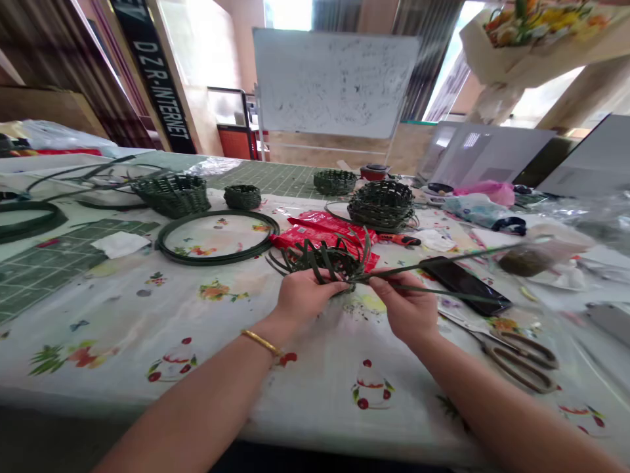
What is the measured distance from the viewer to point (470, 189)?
865 mm

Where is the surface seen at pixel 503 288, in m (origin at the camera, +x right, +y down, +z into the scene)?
(0.391, 0.142, 0.412)

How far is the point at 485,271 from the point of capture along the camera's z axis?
0.454 meters

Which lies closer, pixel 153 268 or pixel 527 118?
pixel 153 268

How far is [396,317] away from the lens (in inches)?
9.34

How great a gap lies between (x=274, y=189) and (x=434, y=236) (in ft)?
2.006

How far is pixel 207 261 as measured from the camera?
0.435m

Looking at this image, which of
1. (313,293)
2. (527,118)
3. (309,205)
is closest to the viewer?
(313,293)

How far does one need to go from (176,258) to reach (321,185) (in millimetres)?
547

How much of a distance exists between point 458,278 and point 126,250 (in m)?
0.696

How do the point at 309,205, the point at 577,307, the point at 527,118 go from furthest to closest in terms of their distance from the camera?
the point at 527,118 → the point at 309,205 → the point at 577,307

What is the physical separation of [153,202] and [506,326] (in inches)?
31.82

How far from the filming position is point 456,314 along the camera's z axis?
34.9 cm

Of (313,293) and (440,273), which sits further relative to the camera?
(440,273)

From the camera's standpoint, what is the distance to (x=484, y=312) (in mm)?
356

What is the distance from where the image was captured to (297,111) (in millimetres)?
1791

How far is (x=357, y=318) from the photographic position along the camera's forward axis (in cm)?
33.0

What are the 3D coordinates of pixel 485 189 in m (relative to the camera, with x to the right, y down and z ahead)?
(0.691, -0.252, 0.815)

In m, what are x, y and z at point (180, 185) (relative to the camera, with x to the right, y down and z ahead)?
(-0.400, -0.200, 0.625)

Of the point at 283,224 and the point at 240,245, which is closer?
the point at 240,245

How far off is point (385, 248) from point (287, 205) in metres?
0.369

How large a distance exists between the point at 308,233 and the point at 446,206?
572 millimetres

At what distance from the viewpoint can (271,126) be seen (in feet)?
6.239
